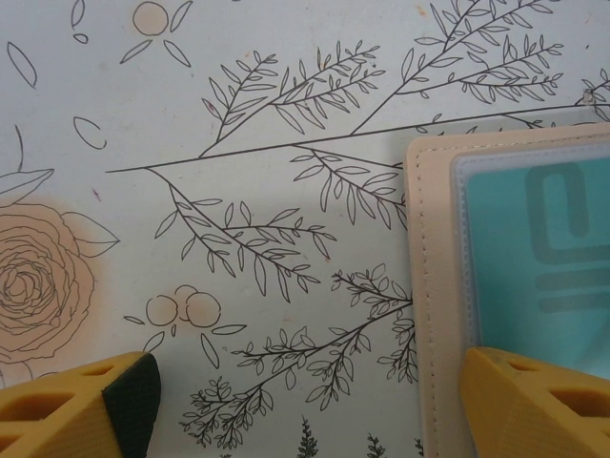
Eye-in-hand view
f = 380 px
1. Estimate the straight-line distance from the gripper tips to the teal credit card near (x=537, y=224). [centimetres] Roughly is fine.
approx. 7 cm
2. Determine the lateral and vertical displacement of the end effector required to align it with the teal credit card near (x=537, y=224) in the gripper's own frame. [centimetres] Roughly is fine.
right: 6 cm, up: 3 cm
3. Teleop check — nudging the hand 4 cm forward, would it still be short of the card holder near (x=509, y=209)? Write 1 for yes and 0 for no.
0
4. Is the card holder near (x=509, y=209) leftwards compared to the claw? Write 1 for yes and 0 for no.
0
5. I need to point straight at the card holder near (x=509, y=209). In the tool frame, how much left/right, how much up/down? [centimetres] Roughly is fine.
right: 5 cm, up: 4 cm
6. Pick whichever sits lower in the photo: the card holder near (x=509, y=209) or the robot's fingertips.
the robot's fingertips
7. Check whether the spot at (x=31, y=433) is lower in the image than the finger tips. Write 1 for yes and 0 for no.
1
